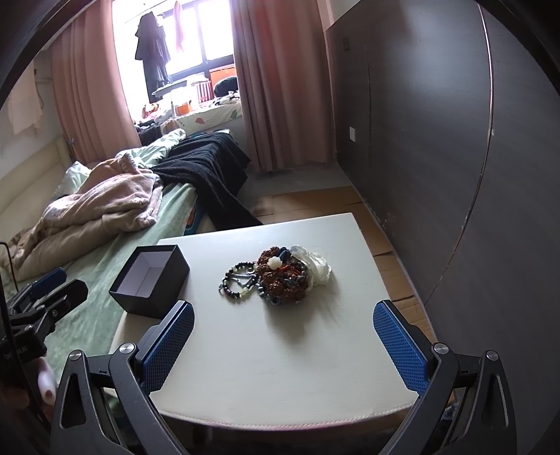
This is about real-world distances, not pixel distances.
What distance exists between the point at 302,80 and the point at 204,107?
901 mm

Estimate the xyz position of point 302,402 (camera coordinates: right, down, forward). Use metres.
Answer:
(0.021, 0.172, 0.182)

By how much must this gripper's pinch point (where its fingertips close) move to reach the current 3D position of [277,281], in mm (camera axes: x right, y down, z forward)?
(-7, 15, 141)

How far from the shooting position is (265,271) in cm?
28.7

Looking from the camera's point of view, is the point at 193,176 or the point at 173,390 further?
the point at 193,176

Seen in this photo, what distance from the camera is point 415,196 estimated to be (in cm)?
66.2

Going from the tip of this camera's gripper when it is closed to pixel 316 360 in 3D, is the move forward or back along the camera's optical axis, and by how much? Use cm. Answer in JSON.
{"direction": "forward", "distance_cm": 9.0}

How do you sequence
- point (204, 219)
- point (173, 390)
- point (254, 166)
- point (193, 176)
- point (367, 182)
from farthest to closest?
point (254, 166) → point (367, 182) → point (204, 219) → point (193, 176) → point (173, 390)

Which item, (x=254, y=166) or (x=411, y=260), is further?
(x=254, y=166)

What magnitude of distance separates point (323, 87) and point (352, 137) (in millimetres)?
477

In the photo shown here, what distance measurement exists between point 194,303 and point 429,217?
709 millimetres

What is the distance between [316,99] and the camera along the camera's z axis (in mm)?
1290

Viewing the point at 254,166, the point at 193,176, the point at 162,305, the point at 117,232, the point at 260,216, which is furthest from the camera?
the point at 254,166

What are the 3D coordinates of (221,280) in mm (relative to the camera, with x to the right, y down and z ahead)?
(-97, 64, 332)

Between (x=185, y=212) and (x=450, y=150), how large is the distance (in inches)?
32.43

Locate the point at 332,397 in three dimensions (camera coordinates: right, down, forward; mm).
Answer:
(53, 166, 182)

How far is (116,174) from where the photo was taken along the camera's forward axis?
616mm

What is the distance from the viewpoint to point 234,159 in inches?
46.51

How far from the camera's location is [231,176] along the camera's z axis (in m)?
1.176

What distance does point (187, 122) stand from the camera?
57.03 inches

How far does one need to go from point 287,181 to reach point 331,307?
1407 mm

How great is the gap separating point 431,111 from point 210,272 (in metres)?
0.726

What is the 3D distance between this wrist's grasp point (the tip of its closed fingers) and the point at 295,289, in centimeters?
14.9

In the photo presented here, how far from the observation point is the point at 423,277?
0.664 meters

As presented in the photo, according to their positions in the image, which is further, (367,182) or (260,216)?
(260,216)

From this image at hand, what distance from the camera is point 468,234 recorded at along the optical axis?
410 millimetres

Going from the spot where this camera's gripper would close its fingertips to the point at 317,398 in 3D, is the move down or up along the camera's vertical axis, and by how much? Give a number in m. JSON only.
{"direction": "down", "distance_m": 0.131}
